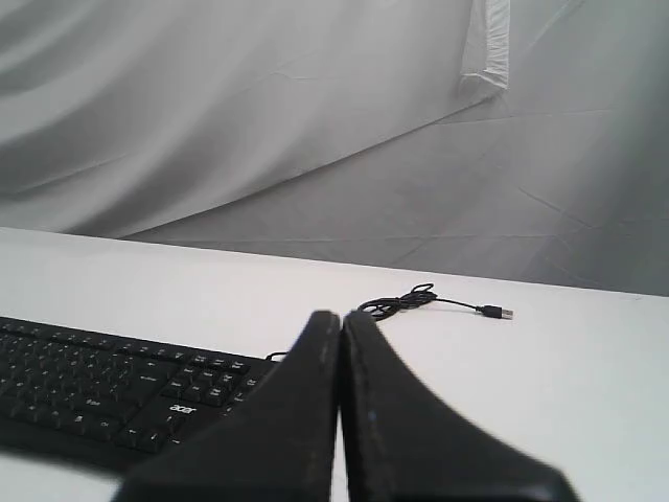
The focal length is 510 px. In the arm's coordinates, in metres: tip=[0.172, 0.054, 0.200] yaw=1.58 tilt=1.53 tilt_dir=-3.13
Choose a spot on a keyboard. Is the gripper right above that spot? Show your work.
Keyboard: pixel (116, 387)
Spot straight below the gripper: below the picture
Error right in the picture ≈ -0.188 m
Error up in the picture ≈ 0.257 m
Picture right, in the arm's axes = (cos(yaw), sin(yaw)) = (cos(1.58), sin(1.58)) = (-0.009, 1.000)
Picture up, in the arm's axes = (-sin(yaw), cos(yaw)) = (-1.000, -0.009)
Move = error right · picture right + error up · picture up = -0.188 · (-0.009, 1.000) + 0.257 · (-1.000, -0.009) = (-0.255, -0.190) m
New position = tip + move = (0.172, 0.054) + (-0.255, -0.190) = (-0.083, -0.136) m
Distance to move = √((-0.255)² + (-0.190)²) = 0.318 m
Lined up (within 0.02 m)? 0.318 ≥ 0.02, so no
